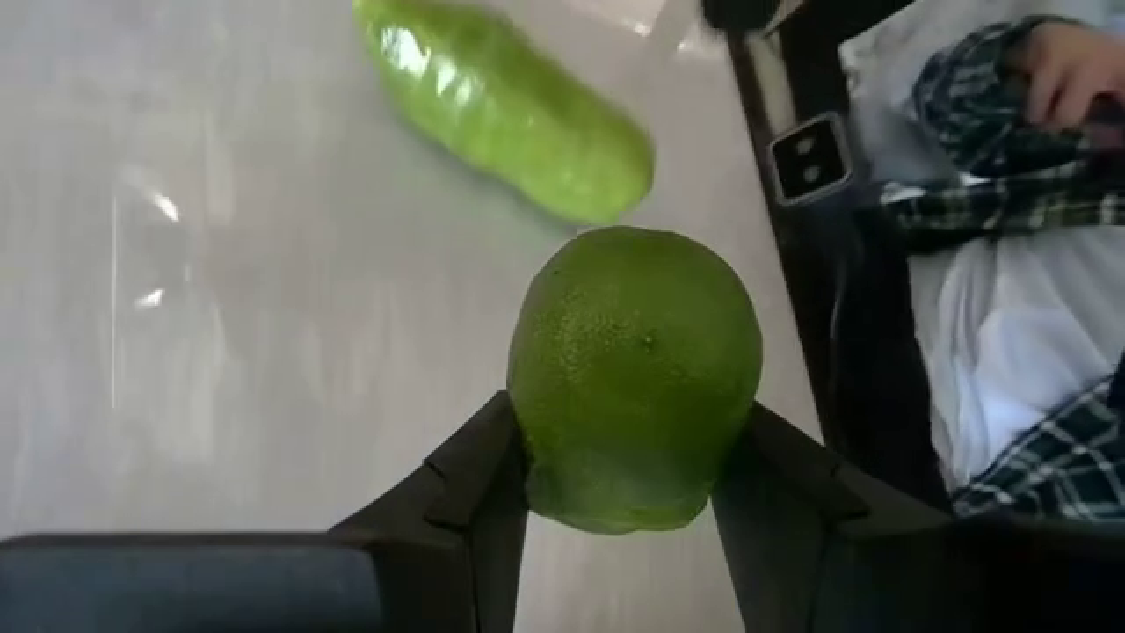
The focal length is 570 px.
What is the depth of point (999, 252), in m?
0.60
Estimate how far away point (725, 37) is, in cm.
37.3
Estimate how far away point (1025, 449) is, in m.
0.54
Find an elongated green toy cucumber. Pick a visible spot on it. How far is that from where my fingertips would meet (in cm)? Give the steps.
Where the fingertips would meet: pixel (618, 420), depth ≈ 11.0 cm
Elongated green toy cucumber: pixel (482, 90), depth ≈ 18.7 cm
Ahead = object depth - fingertip depth = 18.7 - 11.0 = 7.7 cm
Right of the fingertips ≈ -3.8 cm
Down from the fingertips ≈ -9.5 cm
Total distance = sqrt(ahead^2 + right^2 + down^2) = sqrt(7.7^2 + (-3.8)^2 + (-9.5)^2) = 12.8 cm
